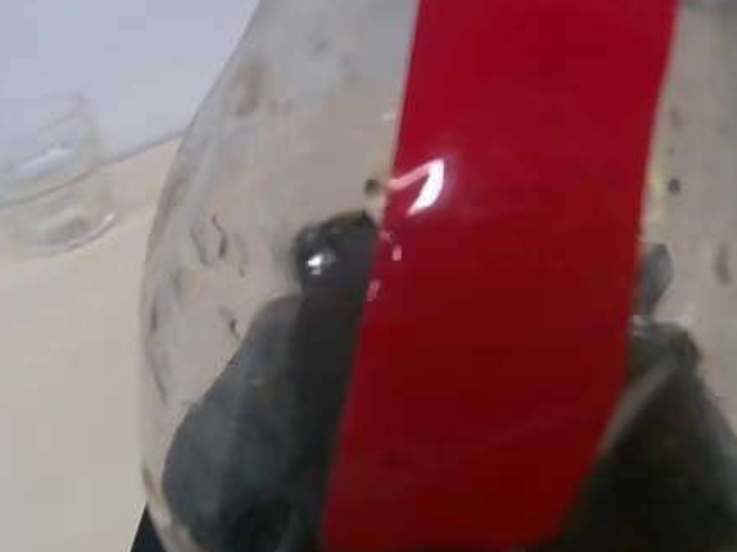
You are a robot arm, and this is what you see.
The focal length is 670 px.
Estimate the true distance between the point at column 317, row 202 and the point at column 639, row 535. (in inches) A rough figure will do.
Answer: approx. 5 in
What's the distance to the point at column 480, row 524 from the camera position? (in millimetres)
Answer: approx. 104 mm
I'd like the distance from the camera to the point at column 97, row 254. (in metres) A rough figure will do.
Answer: approx. 0.41 m
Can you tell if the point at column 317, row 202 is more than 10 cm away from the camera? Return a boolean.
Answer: true
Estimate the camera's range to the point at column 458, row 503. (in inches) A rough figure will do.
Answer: approx. 4 in
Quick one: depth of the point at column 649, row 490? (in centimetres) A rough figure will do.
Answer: approx. 10 cm
